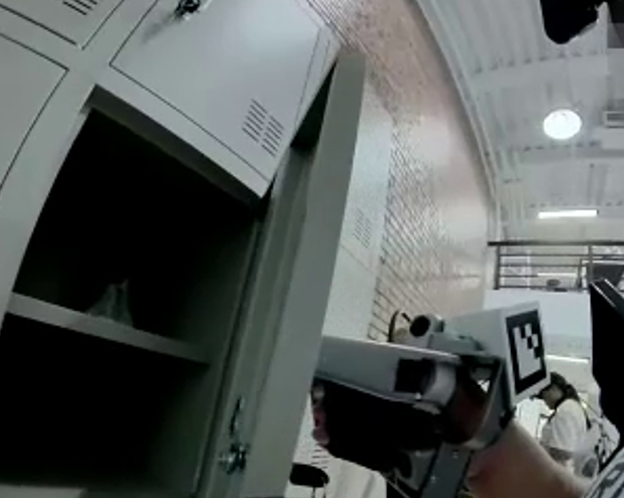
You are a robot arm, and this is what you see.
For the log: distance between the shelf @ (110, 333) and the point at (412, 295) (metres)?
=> 2.042
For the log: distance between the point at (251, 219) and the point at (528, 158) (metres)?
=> 6.590
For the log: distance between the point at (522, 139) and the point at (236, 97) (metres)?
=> 6.234
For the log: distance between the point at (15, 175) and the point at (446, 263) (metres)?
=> 2.994
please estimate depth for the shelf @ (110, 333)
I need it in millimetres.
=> 244
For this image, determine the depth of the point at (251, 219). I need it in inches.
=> 17.1
